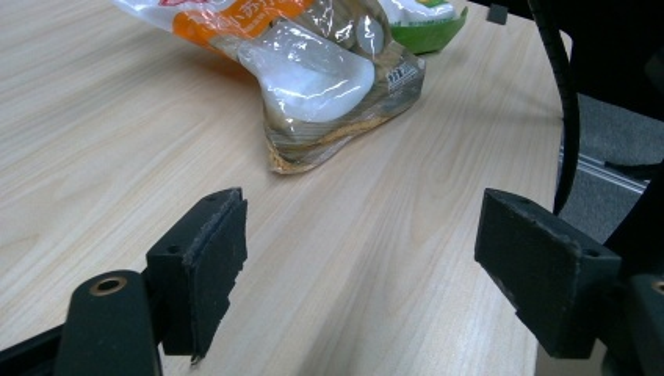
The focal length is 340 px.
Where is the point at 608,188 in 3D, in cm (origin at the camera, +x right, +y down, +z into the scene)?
(91.2, 0.2, 111.2)

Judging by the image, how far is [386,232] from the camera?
7.50 inches

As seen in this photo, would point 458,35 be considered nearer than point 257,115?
No

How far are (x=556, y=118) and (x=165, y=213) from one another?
29.5 cm

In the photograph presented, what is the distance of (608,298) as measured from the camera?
0.067m

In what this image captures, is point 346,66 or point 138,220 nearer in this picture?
point 138,220

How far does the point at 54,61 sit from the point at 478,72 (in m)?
0.346

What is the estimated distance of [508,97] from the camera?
0.285 m

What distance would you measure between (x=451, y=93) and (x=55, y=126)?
0.286 metres

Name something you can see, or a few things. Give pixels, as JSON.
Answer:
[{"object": "clear packet", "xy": [313, 74]}]

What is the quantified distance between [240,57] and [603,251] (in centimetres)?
19.8

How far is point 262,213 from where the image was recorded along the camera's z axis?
19.0 centimetres

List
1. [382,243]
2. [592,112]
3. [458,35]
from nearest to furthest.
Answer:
[382,243], [458,35], [592,112]

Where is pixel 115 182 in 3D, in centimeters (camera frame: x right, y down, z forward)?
(-12.4, -0.3, 19.3)

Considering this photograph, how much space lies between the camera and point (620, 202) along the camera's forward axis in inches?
42.49

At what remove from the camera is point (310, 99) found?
0.678 ft

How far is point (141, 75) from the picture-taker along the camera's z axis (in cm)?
25.4

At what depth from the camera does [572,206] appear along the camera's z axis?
1056 millimetres
